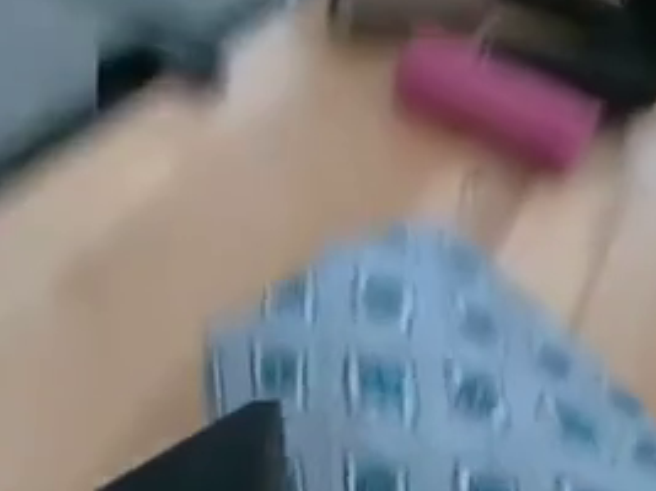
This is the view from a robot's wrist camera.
1. Compute the depth of the pouch @ (x=497, y=101) in camera coordinates. Roughly is fine.
17 inches
2. Compute the depth of point (x=55, y=452) in camera coordinates. Roughly is fine.
10 inches
3. Compute the depth of point (x=222, y=259) in camera coordinates. Roughly is fine.
13 inches
4. Compute the depth of point (x=603, y=20) in camera coordinates. Roughly is fine.
22 inches
5. Compute the depth of point (x=33, y=386) in camera coordinates. Roughly is fine.
11 inches
6. Compute the depth of point (x=119, y=256) in camera coordinates. Roughly is fine.
13 inches
7. I want to know how far point (x=20, y=411) is from the camera. Roughly is fine.
10 inches
